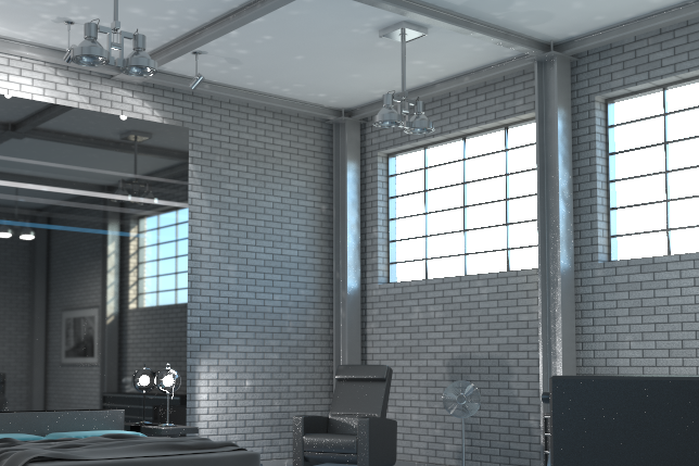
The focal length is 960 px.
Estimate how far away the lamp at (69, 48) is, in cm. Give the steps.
Edge pixels: (68, 19), (68, 63)
Actual span ~ 37.6 cm
Span in pixels = 63 - 19 = 44 px
Distance from the camera = focal length * actual span / span in pixels = 960 * 37.6 / 44 = 820.4 cm
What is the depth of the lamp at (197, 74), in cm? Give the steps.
Edge pixels: (199, 49), (193, 91)
Actual span ~ 39.8 cm
Span in pixels = sqrt((199 - 193)**2 + (91 - 49)**2) = 42 px
Distance from the camera = focal length * actual span / span in pixels = 960 * 39.8 / 42 = 909.7 cm
